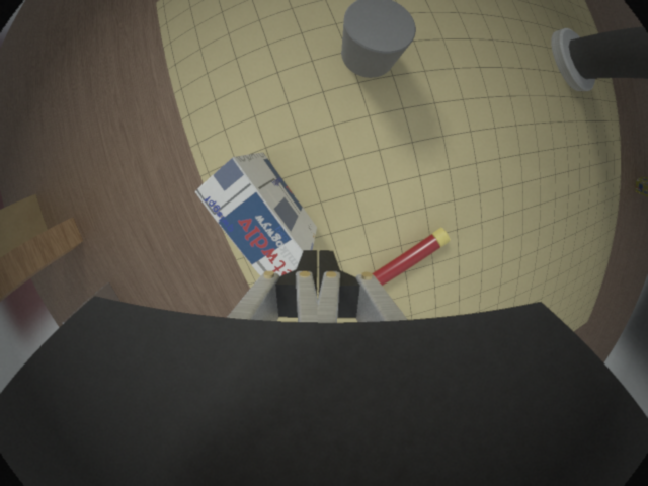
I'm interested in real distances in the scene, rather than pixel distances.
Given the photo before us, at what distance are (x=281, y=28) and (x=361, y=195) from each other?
0.19m

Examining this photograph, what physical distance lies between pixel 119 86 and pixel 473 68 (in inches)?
63.38

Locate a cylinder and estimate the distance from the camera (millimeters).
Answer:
[376, 35], 112 millimeters

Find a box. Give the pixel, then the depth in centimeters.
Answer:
(259, 213), 15.8 centimeters

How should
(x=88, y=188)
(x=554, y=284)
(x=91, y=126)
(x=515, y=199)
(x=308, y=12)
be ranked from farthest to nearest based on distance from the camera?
(x=88, y=188), (x=91, y=126), (x=554, y=284), (x=515, y=199), (x=308, y=12)

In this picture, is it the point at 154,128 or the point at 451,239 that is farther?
the point at 154,128

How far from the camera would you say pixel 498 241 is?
0.775 ft

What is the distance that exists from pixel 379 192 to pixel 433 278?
0.403 feet

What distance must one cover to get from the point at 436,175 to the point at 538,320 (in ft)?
0.67

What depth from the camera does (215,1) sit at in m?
0.14

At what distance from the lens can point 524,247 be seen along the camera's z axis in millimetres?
237

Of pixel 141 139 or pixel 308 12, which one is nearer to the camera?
pixel 308 12

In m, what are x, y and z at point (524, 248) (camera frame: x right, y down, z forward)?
(0.264, 0.007, 0.238)

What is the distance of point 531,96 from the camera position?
164mm

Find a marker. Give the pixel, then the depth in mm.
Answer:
(411, 256), 231 mm

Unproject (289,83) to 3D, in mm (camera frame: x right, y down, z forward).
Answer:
(-32, -146, 185)

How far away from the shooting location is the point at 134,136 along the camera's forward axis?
36.18 inches

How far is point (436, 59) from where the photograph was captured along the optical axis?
0.542 feet

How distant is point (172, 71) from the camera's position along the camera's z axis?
0.17 m

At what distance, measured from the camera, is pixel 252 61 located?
175 mm
